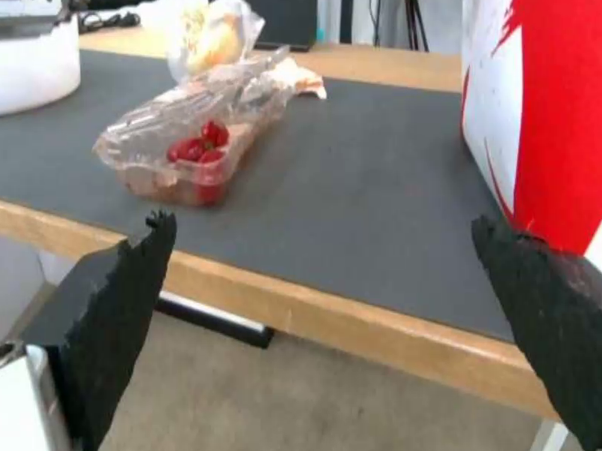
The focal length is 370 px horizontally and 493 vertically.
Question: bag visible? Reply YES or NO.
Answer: YES

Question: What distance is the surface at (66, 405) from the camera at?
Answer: Somewhere near 82 millimetres.

